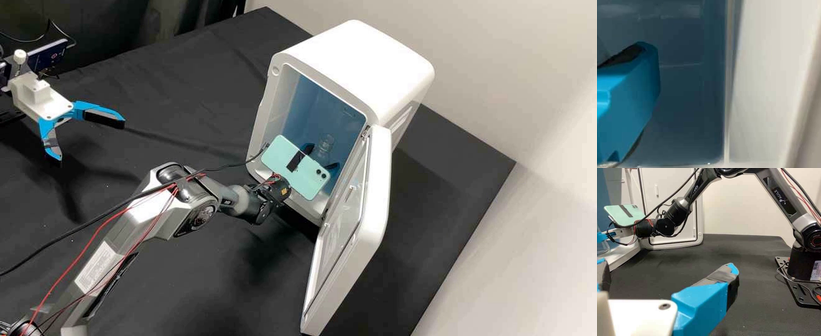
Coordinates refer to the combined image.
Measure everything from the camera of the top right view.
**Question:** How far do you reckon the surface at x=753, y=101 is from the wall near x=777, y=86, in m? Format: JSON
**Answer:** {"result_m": 0.026}

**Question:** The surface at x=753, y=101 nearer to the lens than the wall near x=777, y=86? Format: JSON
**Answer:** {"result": false}

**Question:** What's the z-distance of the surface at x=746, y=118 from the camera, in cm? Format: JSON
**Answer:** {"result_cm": 11.3}

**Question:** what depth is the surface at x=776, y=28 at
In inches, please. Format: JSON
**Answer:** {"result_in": 2.9}

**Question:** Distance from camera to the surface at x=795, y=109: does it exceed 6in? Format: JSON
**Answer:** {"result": false}

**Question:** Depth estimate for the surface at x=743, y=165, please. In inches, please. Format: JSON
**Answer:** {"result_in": 4.7}

